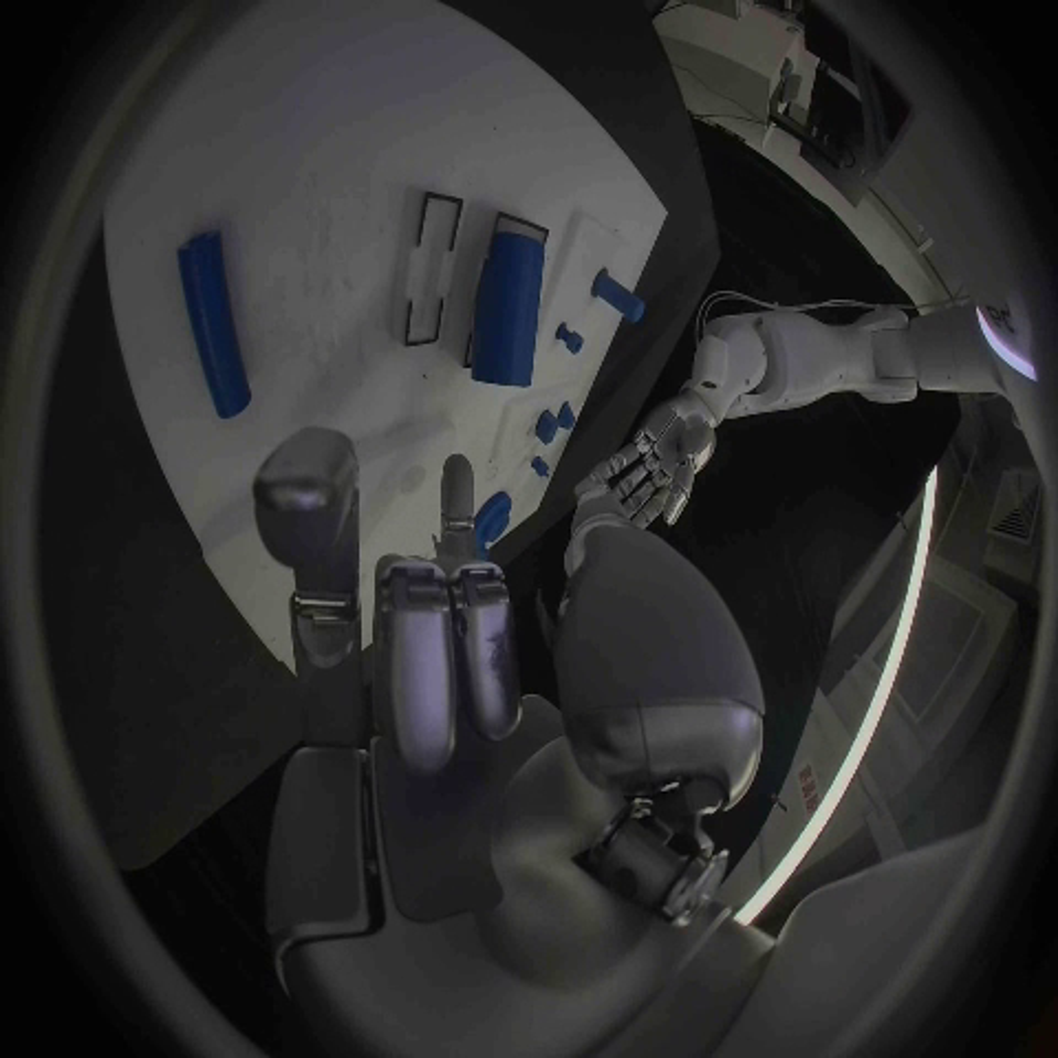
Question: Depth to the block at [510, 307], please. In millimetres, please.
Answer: About 125 mm

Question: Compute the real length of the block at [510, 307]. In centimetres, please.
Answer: About 6.9 cm

